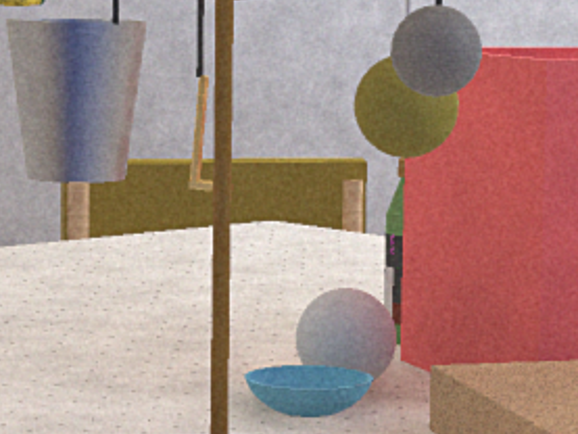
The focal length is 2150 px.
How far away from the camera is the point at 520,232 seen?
1338mm

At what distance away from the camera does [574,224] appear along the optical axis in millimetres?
1320

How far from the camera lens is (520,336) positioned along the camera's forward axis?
1.342 meters

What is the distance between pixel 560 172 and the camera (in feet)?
4.304

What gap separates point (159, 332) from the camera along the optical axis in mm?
1621

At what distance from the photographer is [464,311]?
4.639ft

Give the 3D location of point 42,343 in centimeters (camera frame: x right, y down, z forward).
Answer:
(-18.0, 9.2, 156.9)

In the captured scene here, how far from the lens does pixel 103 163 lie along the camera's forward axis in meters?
1.043

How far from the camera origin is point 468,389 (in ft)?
4.019

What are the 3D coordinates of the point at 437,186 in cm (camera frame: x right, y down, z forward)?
(10.0, -2.0, 144.7)

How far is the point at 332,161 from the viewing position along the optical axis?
294.2cm
